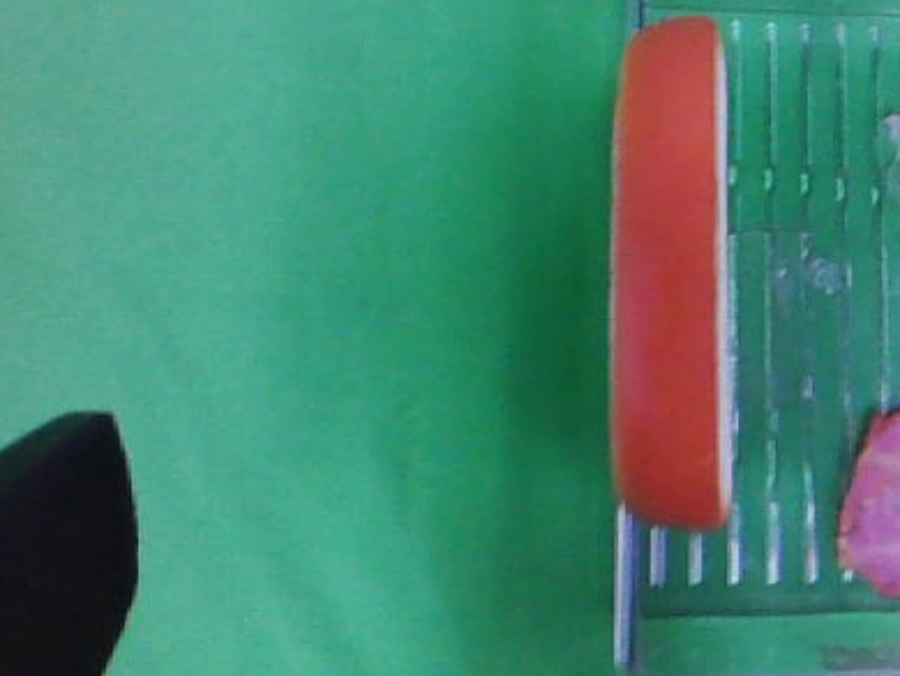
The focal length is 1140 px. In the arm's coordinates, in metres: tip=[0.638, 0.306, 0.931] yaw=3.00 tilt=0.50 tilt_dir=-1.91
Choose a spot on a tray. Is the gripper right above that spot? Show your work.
Tray: pixel (850, 5)
Where the gripper would land: (498, 386)
Error right in the image ≈ 0.105 m
Error up in the image ≈ 0.115 m
Image right, in the arm's axes = (cos(yaw), sin(yaw)) = (cos(3.00), sin(3.00)) = (-0.990, 0.141)
Image up, in the arm's axes = (-sin(yaw), cos(yaw)) = (-0.141, -0.990)
Move = error right × image right + error up × image up = 0.105 × (-0.990, 0.141) + 0.115 × (-0.141, -0.990) = (-0.120, -0.099) m
Target = tip + move = (0.638, 0.306) + (-0.120, -0.099) = (0.518, 0.207) m
Distance to move = √((-0.120)² + (-0.099)²) = 0.156 m
Lined up (within 0.02 m)? 0.156 ≥ 0.02, so no
